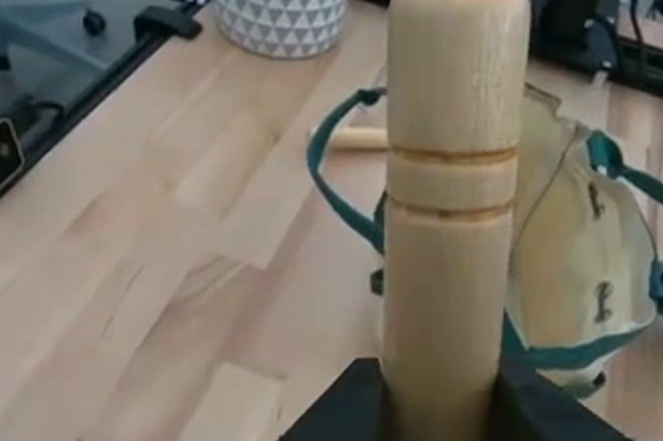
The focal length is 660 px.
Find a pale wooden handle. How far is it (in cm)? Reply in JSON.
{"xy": [461, 19], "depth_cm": 7.7}
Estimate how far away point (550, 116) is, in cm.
40.2
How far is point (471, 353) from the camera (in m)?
0.09
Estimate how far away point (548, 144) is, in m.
0.41
